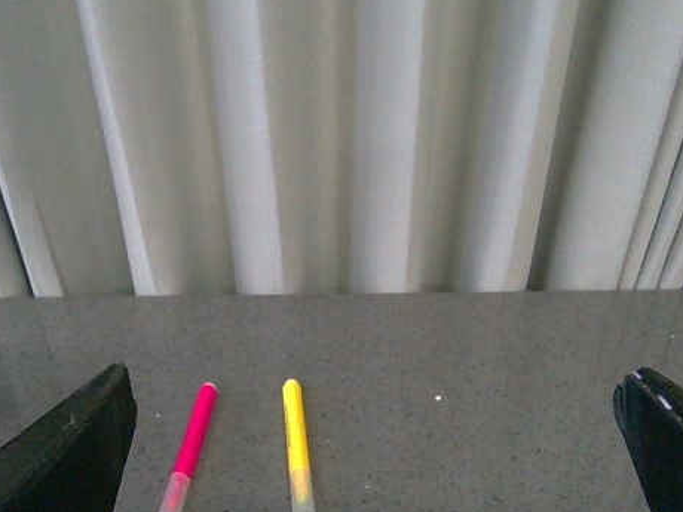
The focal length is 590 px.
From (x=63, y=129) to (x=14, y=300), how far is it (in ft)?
0.669

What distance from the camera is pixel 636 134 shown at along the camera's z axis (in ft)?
1.856

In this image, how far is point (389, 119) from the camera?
1.889ft

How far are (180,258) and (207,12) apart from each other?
26.9 centimetres

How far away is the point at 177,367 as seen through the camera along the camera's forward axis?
551 mm

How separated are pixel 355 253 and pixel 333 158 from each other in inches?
4.58

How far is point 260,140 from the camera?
56.8cm

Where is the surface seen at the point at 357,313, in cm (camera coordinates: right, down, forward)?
(1.6, 6.2, 63.5)

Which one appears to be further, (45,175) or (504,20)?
(45,175)

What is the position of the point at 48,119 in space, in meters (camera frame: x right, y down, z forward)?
(-0.296, -0.138, 0.582)

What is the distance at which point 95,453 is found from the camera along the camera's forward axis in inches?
3.31

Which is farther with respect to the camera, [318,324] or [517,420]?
[318,324]

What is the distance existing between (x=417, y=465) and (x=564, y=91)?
396mm

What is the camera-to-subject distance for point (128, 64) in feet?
1.737

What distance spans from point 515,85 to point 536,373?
26.9 centimetres

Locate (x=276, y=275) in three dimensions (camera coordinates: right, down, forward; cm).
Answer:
(-7.3, 2.1, 66.0)

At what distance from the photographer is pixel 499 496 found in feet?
1.399

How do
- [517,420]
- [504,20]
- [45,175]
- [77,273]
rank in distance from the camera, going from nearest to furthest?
[517,420] → [504,20] → [45,175] → [77,273]

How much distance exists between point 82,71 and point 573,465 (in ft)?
1.843

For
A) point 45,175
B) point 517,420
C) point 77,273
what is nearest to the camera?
point 517,420

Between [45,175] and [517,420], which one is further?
[45,175]

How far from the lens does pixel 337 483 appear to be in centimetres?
43.4

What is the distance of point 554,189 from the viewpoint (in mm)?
663
